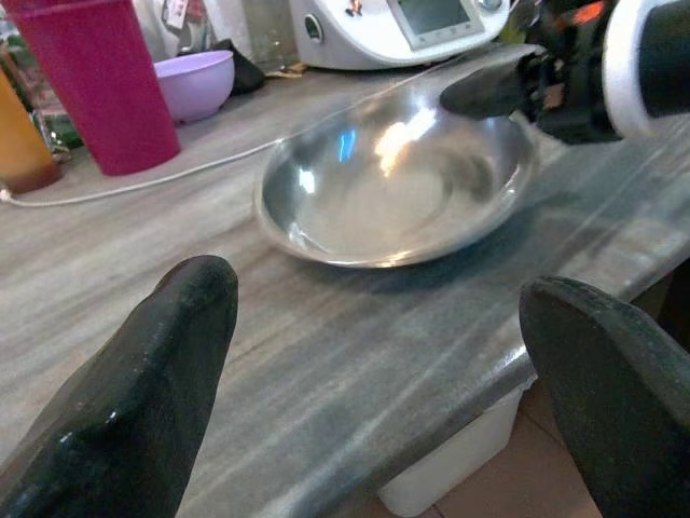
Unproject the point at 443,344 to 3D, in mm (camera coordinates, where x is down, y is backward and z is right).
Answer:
(34, -173, 37)

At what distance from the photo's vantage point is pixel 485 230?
0.679 ft

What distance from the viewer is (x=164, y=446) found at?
6.5cm

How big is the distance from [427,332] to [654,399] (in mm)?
120

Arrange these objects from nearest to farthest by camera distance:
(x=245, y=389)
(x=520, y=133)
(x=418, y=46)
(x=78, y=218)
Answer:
1. (x=245, y=389)
2. (x=520, y=133)
3. (x=78, y=218)
4. (x=418, y=46)

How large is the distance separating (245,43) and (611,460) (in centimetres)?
69.7

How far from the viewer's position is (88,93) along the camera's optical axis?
1.267ft

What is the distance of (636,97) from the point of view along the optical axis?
18.2cm

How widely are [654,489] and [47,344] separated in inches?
9.61

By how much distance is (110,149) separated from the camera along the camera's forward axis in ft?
1.334

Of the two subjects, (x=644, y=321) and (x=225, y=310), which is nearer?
(x=644, y=321)

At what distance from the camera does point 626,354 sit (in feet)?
0.219

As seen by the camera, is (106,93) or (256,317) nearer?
(256,317)

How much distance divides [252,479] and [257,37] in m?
0.660

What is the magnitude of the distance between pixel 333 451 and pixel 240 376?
5.2 cm

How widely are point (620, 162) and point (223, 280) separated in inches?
10.23

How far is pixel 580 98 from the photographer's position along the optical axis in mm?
203

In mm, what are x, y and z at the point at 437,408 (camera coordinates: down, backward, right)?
(52, -152, 31)

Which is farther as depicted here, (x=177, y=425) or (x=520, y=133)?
(x=520, y=133)

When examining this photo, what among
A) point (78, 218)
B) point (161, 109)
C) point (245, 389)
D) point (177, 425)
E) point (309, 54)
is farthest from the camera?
point (309, 54)

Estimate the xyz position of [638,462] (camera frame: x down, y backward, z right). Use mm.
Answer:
(30, -65, 43)

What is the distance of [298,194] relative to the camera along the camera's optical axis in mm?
290

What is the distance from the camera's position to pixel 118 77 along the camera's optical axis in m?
0.388
